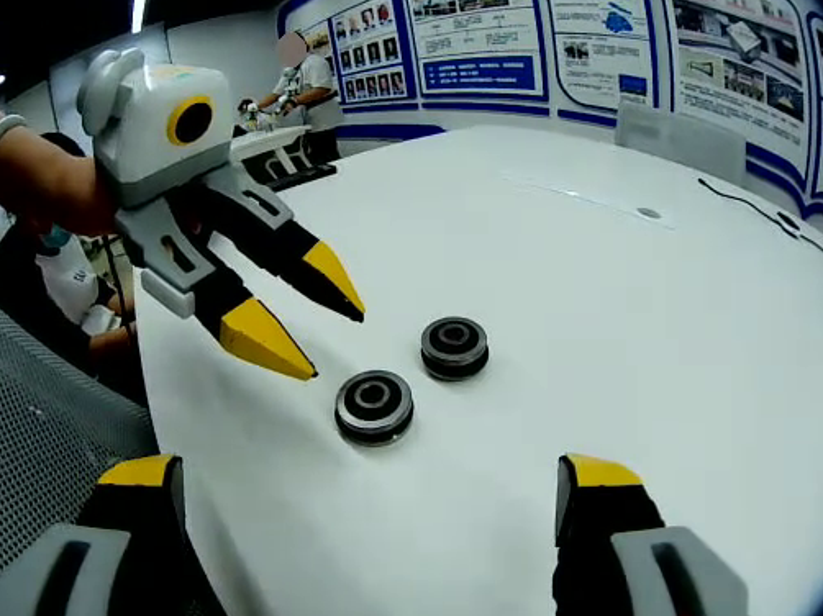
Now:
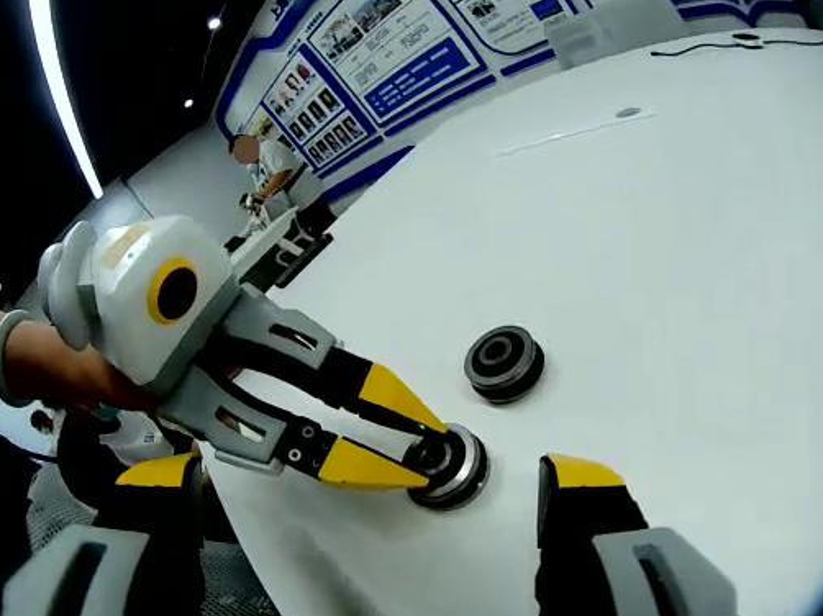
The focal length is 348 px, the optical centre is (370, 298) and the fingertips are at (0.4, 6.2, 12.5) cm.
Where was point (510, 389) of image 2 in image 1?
[452, 369]
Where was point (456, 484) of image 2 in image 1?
[377, 425]
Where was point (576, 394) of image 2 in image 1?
[510, 395]
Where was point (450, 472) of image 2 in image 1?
[378, 413]
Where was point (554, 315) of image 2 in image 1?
[510, 330]
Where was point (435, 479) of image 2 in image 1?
[362, 411]
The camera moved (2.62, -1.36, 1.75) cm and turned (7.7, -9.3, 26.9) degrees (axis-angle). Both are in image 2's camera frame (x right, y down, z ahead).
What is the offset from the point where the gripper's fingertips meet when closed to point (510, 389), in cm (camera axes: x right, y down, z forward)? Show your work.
In image 1: (452, 369)
Lens distortion: too large to triangulate
Estimated depth ≈ 16.2 cm
Right of the camera ≈ 7.1 cm
Down from the camera ≈ 4.6 cm
From the fingertips = (right, down, depth) − fingertips = (7.1, 4.6, 16.2) − (0.4, 6.2, 12.5) = (6.7, -1.6, 3.7) cm
Is that point where the fingertips would close? no
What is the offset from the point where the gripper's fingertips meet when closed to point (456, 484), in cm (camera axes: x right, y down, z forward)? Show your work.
In image 1: (377, 425)
Lens distortion: too large to triangulate
Estimated depth ≈ 13.3 cm
Right of the camera ≈ 3.8 cm
Down from the camera ≈ 8.1 cm
From the fingertips = (right, down, depth) − fingertips = (3.8, 8.1, 13.3) − (0.4, 6.2, 12.5) = (3.4, 1.9, 0.8) cm
Is that point where the fingertips would close? no
